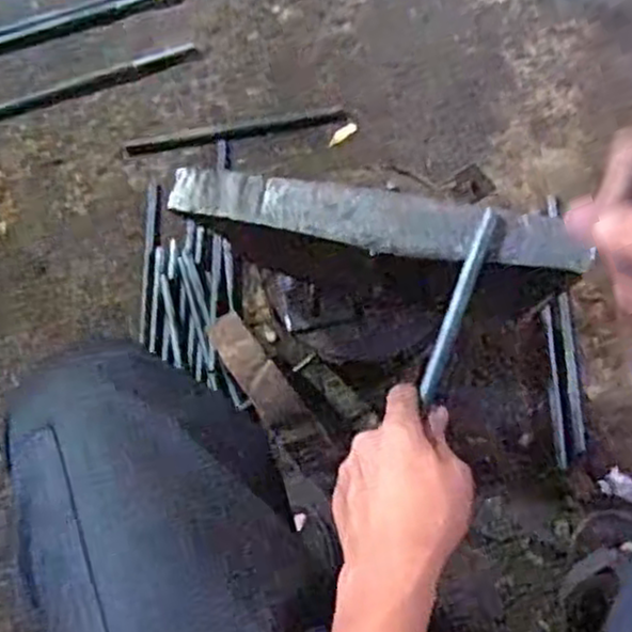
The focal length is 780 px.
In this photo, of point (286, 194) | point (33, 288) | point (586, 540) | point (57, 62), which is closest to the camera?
point (286, 194)

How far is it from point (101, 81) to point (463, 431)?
640 millimetres

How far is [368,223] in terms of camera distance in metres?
0.562

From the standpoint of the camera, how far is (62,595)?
1.395 feet

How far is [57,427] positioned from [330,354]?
313mm

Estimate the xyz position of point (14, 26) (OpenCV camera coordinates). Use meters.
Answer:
(-0.405, -0.389, 1.040)

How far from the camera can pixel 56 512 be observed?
43.5 cm

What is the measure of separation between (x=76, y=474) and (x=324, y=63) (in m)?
0.740

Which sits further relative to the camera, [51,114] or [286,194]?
[51,114]

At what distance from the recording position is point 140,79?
1.015 m

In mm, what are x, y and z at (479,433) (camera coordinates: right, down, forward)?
(182, 131, 866)

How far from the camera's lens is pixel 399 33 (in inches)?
40.90

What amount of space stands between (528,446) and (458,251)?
385 mm

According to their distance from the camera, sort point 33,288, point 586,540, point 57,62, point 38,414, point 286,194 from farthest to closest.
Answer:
point 57,62 → point 33,288 → point 586,540 → point 286,194 → point 38,414

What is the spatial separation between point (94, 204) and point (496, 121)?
515 mm

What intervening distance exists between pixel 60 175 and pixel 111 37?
0.206 meters

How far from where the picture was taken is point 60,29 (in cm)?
104.1

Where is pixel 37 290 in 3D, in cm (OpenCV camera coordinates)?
(-33.4, -3.0, 93.0)

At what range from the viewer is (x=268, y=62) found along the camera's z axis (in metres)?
1.029

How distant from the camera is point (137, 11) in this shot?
1040 millimetres

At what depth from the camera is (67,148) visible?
988 millimetres

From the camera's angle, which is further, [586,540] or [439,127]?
[439,127]
